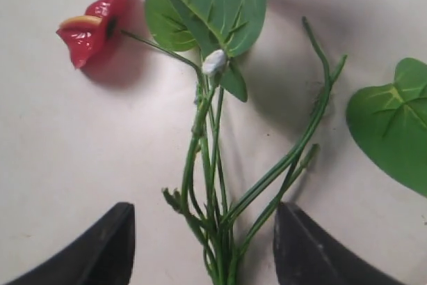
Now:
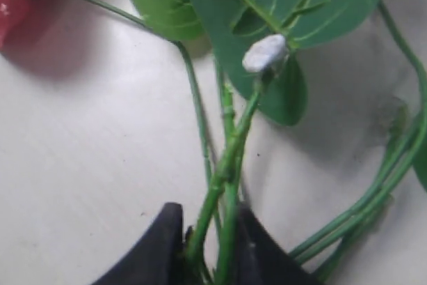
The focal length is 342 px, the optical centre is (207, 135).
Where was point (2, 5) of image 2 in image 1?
[87, 43]
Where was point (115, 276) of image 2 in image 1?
on the gripper
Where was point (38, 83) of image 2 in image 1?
[107, 92]
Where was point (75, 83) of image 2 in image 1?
[130, 92]
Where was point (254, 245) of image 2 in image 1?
on the gripper
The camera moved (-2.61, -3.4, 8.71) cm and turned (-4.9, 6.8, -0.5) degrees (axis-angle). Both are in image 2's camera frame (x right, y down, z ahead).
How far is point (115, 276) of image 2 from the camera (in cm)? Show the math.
Same point in image 1: it moves with the camera, so can't triangulate
Estimated depth ≈ 7.3 cm
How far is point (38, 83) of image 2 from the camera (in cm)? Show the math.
Same point in image 1: (107, 92)
Lens distortion: small
With the camera's turn undone = (107, 92) rotated by (4.9, -6.8, 0.5) degrees = (60, 58)
Shift in y = 58 - 83 = -25 px
Pixels from centre = 58 - 135 = -77 px
Depth = (focal length * move down - pixels from centre * move ahead) / shift = (342 * (-3.4) - (-77) * 8.71) / (-25) = (-1162.8 - (-670.67)) / (-25) = -492.13 / (-25) = 19.7 cm
